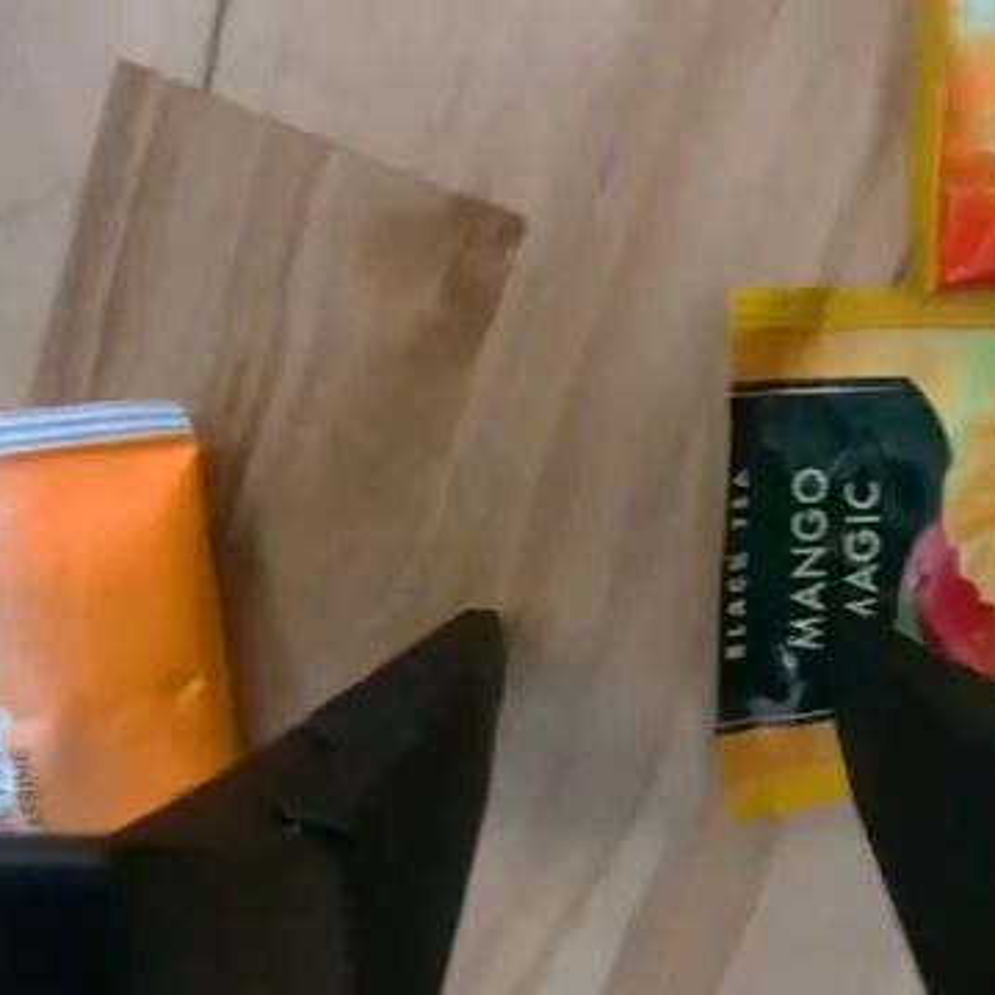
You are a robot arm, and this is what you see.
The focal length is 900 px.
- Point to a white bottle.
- I can't spot any white bottle.
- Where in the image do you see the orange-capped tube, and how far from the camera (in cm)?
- I don't see any orange-capped tube in this image.
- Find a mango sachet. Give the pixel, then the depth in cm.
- (x=985, y=548), 12 centimetres
